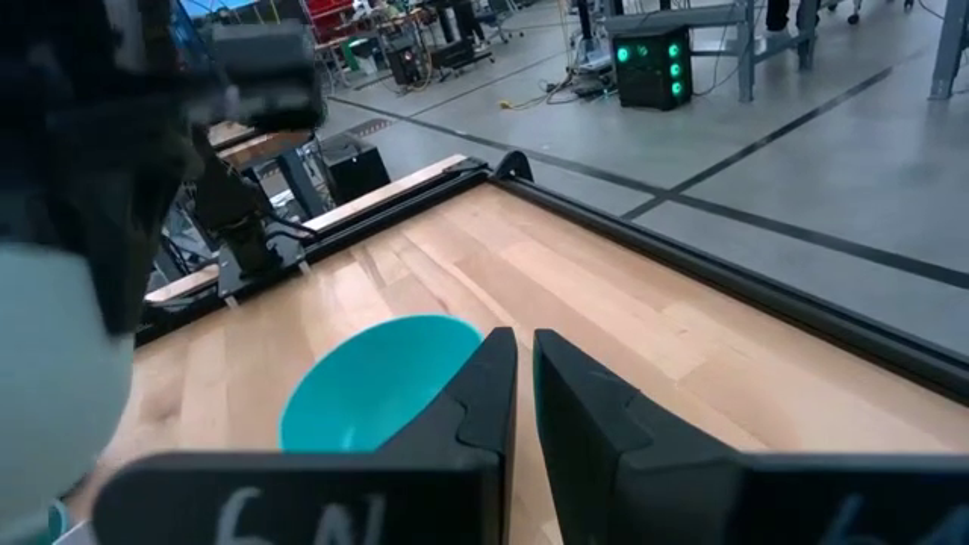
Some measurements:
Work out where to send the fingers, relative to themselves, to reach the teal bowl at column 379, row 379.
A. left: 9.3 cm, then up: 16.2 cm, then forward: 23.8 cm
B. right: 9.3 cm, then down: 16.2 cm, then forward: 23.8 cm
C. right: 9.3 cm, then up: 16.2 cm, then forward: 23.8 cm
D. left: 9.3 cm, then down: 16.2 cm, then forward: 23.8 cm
D.
